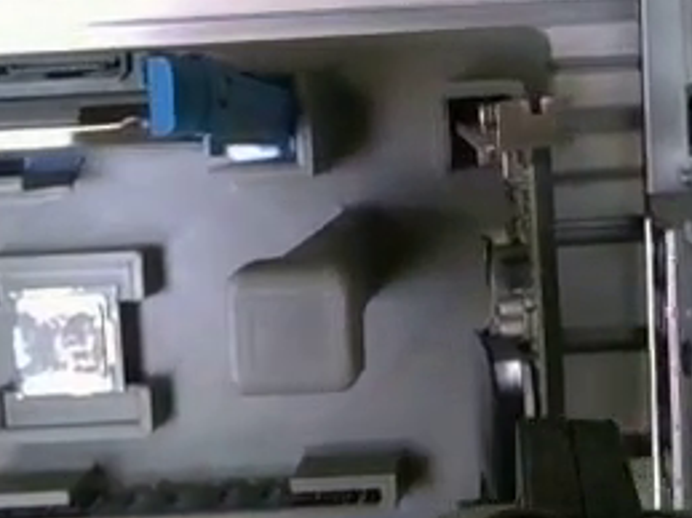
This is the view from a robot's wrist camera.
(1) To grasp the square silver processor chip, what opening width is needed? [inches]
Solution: Roughly 1.5 inches
